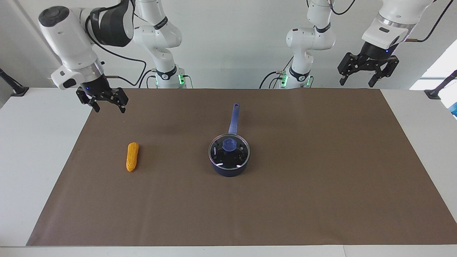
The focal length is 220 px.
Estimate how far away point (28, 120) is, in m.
1.08
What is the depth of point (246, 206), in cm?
86.1
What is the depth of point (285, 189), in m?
0.90
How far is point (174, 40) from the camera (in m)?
1.11
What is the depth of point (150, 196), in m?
0.88
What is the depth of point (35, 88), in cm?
121.2
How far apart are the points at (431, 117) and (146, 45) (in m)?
1.53
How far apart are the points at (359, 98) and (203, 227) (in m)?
1.05
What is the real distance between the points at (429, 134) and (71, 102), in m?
1.84
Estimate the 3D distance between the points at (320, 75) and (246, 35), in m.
0.80
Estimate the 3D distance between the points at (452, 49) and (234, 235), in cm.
232.4
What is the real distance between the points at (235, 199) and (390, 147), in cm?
77.4
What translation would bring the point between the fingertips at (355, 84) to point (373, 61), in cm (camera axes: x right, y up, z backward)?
0.3, 4.8, 8.0
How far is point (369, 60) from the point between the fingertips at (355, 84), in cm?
9.6
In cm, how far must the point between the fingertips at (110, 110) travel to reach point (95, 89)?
14.2
